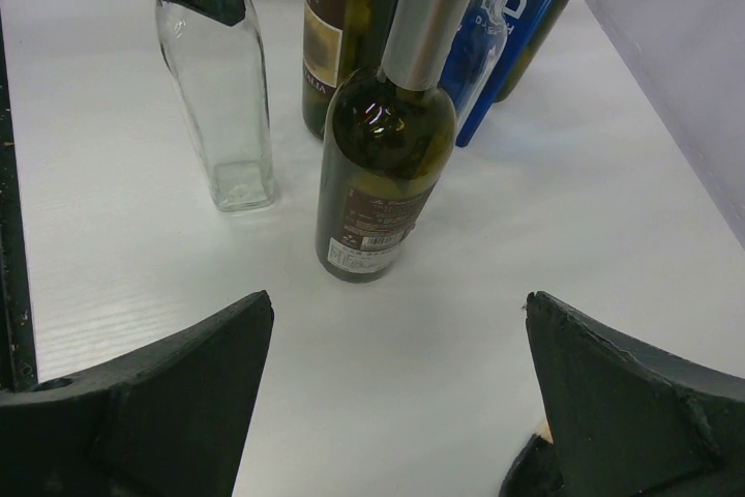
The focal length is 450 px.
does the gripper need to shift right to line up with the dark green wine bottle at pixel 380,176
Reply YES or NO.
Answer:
NO.
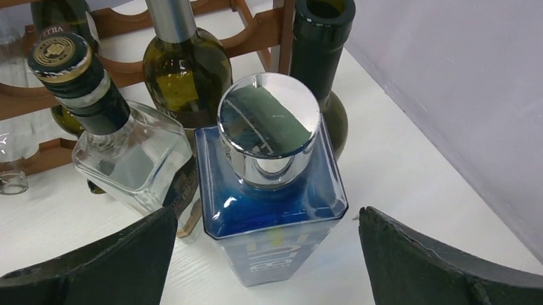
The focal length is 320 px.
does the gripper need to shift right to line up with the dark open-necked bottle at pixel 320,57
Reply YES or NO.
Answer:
YES.
